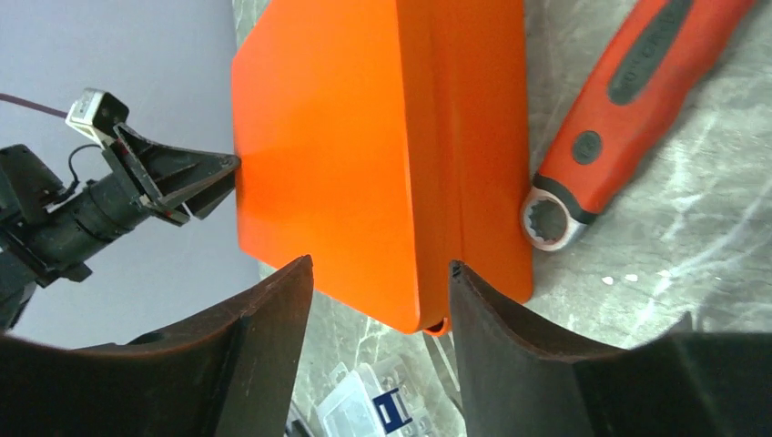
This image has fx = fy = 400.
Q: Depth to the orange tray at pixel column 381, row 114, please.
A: That's 170 mm.
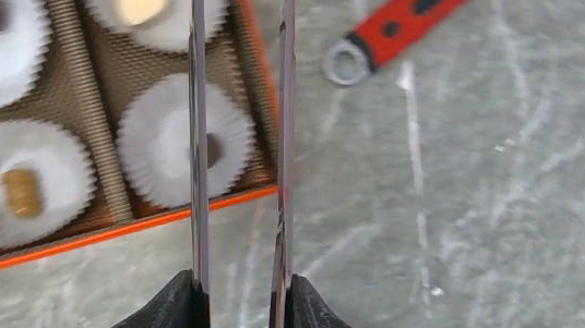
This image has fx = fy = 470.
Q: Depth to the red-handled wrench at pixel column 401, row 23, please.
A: That's 333 mm.
